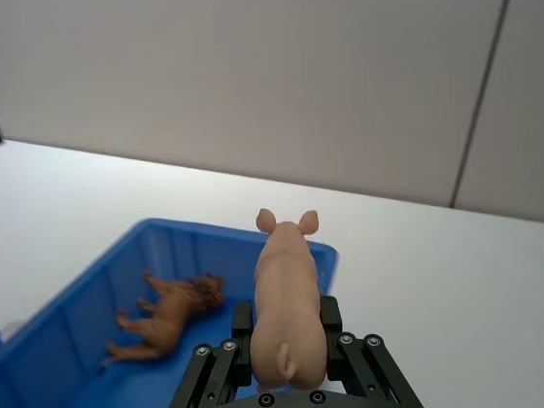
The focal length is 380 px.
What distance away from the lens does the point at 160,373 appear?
28.2 cm

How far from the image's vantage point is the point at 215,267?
1.124ft

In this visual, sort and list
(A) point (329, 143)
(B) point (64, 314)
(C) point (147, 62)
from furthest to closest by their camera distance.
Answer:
(C) point (147, 62)
(A) point (329, 143)
(B) point (64, 314)

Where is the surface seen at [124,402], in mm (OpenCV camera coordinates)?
(-103, 139, 262)

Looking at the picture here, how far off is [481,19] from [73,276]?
51.0 cm

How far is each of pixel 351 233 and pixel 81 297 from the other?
29.8 centimetres

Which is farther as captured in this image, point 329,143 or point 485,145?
point 329,143

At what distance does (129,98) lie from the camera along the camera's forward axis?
2.013 feet

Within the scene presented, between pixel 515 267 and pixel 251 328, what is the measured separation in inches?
14.44

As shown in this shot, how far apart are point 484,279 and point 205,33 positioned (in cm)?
45.6

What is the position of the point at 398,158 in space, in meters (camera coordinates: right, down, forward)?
(0.169, -0.060, 0.510)

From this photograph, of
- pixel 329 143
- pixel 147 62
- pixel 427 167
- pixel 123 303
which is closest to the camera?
pixel 123 303

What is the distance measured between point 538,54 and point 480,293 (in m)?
0.262

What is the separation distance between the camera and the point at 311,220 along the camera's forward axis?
18.9 centimetres

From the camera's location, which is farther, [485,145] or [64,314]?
[485,145]

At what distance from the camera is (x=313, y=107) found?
20.47 inches

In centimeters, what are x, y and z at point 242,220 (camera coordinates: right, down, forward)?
(-3.7, 2.0, 48.5)

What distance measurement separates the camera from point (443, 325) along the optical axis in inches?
13.01

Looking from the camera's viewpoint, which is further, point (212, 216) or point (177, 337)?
point (212, 216)

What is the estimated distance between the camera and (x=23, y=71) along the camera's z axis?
0.660m

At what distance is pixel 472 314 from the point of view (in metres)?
0.342

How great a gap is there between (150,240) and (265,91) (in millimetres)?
285

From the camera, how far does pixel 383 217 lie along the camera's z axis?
0.489 meters
